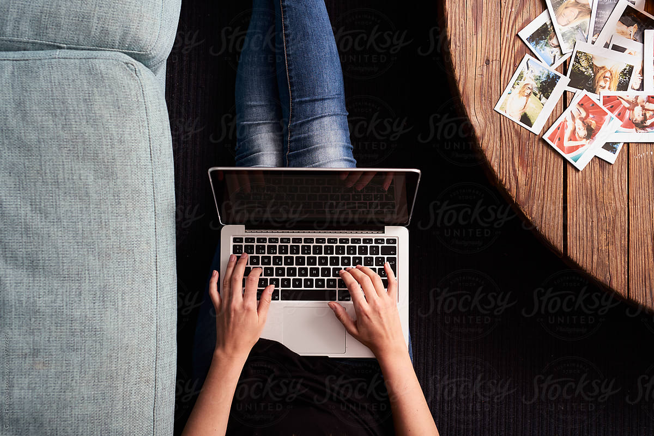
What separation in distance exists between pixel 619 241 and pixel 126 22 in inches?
42.5

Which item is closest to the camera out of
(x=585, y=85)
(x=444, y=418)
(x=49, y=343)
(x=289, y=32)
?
(x=49, y=343)

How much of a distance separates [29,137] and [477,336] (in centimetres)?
130

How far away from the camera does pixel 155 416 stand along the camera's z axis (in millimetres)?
746

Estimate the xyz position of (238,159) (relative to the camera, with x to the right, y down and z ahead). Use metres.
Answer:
(-0.25, -0.17, 1.10)

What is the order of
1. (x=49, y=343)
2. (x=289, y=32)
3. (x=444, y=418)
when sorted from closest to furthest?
1. (x=49, y=343)
2. (x=289, y=32)
3. (x=444, y=418)

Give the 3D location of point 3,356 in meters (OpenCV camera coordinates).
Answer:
(-0.57, 0.25, 0.69)

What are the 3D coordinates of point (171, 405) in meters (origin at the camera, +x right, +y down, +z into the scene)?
(-0.31, 0.38, 0.78)

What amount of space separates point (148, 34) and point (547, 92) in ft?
2.72

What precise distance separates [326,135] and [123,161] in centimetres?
49

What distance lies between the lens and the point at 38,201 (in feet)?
2.29

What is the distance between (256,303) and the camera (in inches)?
35.4

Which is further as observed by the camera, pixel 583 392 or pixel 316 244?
pixel 583 392

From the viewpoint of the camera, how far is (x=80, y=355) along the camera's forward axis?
0.70 m

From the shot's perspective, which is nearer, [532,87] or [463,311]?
[532,87]

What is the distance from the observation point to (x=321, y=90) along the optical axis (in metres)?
1.02

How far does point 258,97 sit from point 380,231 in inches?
20.2

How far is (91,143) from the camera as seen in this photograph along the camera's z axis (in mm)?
708

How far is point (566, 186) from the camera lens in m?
0.82

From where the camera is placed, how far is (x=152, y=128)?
2.45 feet

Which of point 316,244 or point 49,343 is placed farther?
point 316,244

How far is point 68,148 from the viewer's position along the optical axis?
2.30 ft

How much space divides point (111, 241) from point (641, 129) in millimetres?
1088
